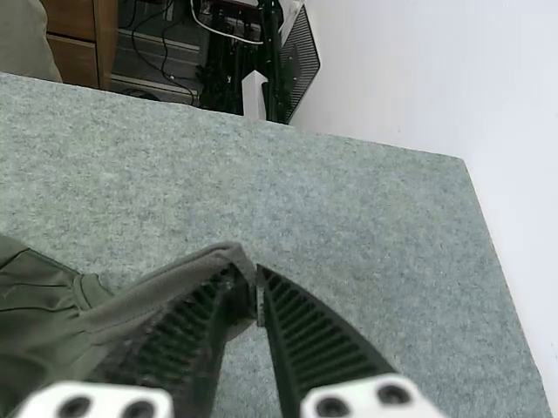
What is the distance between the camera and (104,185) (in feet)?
1.248

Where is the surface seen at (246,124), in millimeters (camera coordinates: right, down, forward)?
(-33, -92, 459)

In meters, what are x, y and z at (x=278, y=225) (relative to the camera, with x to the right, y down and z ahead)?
(0.004, 0.023, 0.412)

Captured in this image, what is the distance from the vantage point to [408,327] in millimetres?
401

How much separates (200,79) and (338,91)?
44.8 centimetres

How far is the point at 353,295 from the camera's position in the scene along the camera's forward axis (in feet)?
1.314

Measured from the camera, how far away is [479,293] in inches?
17.46

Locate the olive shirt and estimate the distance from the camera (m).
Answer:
[51, 306], 0.323 m

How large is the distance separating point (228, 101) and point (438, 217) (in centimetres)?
75.3

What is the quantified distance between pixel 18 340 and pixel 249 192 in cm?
23.7

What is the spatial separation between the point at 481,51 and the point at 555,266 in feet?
0.955

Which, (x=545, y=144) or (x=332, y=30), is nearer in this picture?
(x=545, y=144)

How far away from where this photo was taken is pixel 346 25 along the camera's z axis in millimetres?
860

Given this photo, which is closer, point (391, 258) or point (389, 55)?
point (391, 258)

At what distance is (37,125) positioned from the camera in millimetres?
389

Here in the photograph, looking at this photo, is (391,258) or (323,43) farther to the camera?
(323,43)

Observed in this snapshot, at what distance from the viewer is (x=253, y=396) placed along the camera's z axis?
0.333m

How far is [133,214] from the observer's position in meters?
0.375
